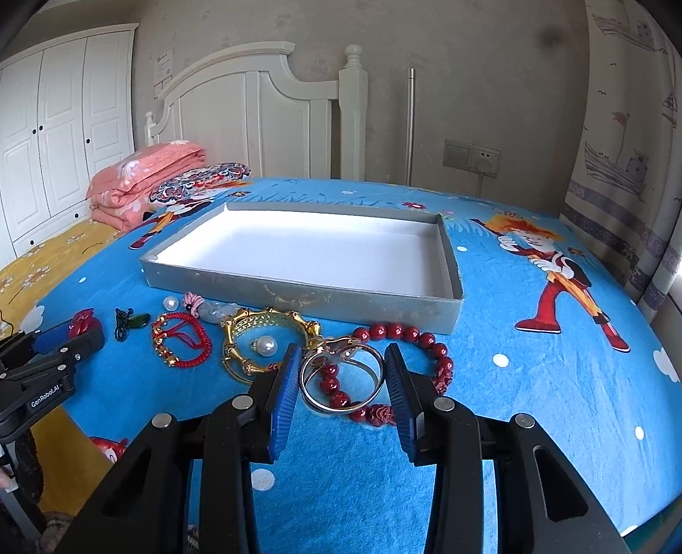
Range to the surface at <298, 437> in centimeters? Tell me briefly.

Approximately 12.3 cm.

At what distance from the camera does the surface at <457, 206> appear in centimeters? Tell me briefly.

Approximately 44.8 cm.

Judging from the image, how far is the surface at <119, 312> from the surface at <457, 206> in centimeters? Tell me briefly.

Best guess: 51.0 cm.

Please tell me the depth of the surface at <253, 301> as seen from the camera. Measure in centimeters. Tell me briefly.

Estimated at 20.6 cm.

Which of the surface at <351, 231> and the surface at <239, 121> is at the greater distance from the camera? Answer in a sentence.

The surface at <239, 121> is deeper.

